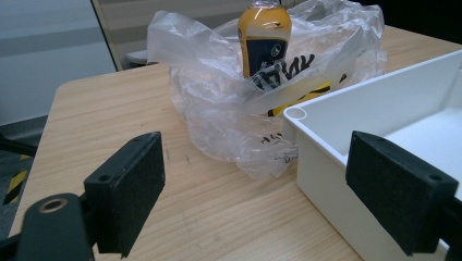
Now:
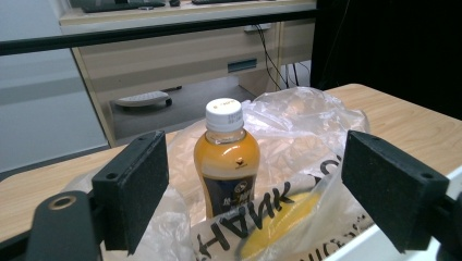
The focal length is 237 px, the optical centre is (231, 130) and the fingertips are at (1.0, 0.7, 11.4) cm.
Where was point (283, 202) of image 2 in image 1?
[308, 67]
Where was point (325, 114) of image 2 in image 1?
[345, 10]
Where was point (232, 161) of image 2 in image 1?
[271, 22]
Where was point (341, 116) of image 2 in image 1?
[359, 11]
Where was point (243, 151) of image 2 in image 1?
[280, 16]
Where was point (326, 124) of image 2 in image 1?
[346, 16]
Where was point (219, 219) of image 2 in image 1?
[259, 72]
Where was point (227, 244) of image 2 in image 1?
[264, 91]
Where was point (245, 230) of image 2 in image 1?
[279, 83]
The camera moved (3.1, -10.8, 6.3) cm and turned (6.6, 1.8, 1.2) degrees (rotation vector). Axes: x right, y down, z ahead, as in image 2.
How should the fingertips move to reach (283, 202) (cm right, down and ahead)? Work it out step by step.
Match in image 1: (308, 67)
Lens distortion: small
Without the rotation = (308, 67) rotated by (-6.6, -1.8, -1.2) degrees = (297, 94)
Disparity in y = 94 - 202 = -108 px
Pixels from centre = 94 - 130 = -36 px
Depth = (focal length × move down - pixels from centre × move ahead) / disparity = (237 × (-10.8) - (-36) × 6.3) / (-108) = (-2559.6 - (-226.8)) / (-108) = -2332.8 / (-108) = 21.6 cm
Right of the camera = (x - centre x) × depth / focal length = (283 - 231) × 21.6 / 237 = 4.7 cm
Down from the camera = (y - centre y) × depth / focal length = (202 - 130) × 21.6 / 237 = 6.6 cm
Offset = (right, down, depth) - fingertips = (4.7, 6.6, 21.6) - (1.0, 0.7, 11.4) = (3.7, 5.9, 10.2) cm
Between the fingers? no
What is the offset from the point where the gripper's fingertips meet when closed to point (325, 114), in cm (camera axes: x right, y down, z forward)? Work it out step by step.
Match in image 1: (345, 10)
Lens distortion: small
Without the rotation = (345, 10) rotated by (-6.6, -1.8, -1.2) degrees = (329, 42)
Disparity in y = 42 - 114 = -72 px
Pixels from centre = 42 - 130 = -88 px
Depth = (focal length × move down - pixels from centre × move ahead) / disparity = (237 × (-10.8) - (-88) × 6.3) / (-72) = (-2559.6 - (-554.4)) / (-72) = -2005.2 / (-72) = 27.9 cm
Right of the camera = (x - centre x) × depth / focal length = (325 - 231) × 27.9 / 237 = 11.1 cm
Down from the camera = (y - centre y) × depth / focal length = (114 - 130) × 27.9 / 237 = -1.9 cm
Offset = (right, down, depth) - fingertips = (11.1, -1.9, 27.9) - (1.0, 0.7, 11.4) = (10.1, -2.6, 16.5) cm
Between the fingers? no
